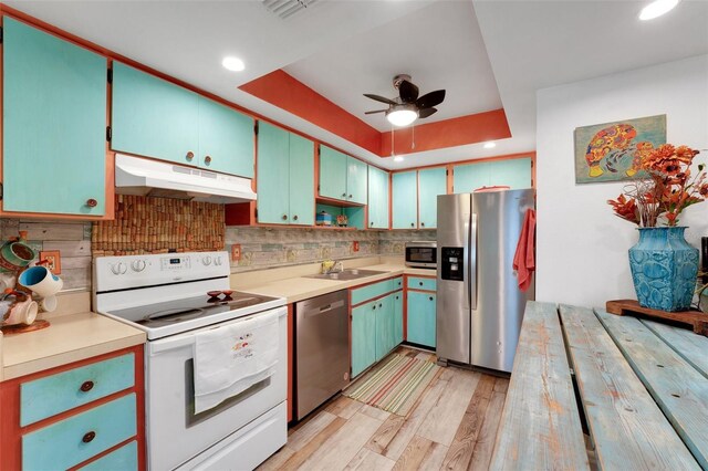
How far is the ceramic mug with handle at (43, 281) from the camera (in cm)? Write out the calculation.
Opposite edges: (23, 270), (58, 292)
Real size ≈ 18.9 cm
Apparent size = √((58 − 23)² + (292 − 270)²) = 41 px
Focal length ≈ 300 px
Distance from the camera = focal length × real size ÷ apparent size = 300 × 18.9 ÷ 41 = 138.3 cm
